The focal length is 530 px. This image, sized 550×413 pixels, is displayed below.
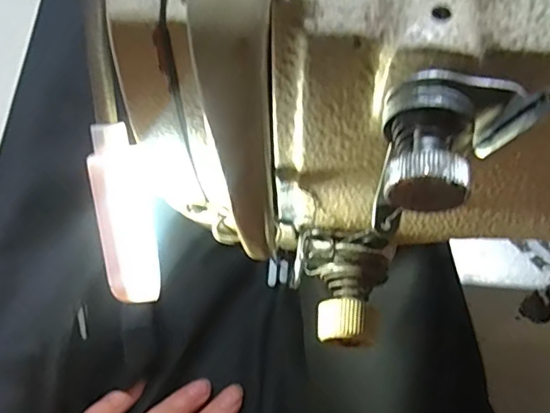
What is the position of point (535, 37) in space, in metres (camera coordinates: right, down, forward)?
(0.047, -0.031, 0.095)

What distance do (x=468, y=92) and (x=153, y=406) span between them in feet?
0.798

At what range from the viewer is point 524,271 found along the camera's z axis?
31.5cm

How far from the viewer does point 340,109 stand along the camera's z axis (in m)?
0.111

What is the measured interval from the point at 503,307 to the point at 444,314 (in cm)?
6.1

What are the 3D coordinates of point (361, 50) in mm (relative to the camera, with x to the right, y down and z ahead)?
(16, -30, 100)

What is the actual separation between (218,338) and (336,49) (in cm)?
23.0

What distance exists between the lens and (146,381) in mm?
280

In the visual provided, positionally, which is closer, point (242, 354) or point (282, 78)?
point (282, 78)

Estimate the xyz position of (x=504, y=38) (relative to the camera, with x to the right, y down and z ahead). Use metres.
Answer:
(0.042, -0.030, 0.095)

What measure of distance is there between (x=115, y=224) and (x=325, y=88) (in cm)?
7.5

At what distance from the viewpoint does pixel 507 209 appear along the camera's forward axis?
131 mm

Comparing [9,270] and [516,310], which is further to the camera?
[516,310]

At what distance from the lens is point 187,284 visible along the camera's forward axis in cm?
29.6

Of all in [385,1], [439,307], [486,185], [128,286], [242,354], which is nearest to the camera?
[385,1]

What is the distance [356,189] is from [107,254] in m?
0.073

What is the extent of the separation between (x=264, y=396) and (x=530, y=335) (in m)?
0.155

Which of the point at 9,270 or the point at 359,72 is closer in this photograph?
the point at 359,72

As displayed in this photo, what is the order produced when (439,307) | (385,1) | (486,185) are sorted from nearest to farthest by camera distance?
(385,1)
(486,185)
(439,307)

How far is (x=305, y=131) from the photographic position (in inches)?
4.66

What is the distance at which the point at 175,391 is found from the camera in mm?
284

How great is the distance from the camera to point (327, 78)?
4.16 inches

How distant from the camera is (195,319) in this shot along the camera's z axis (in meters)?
0.294
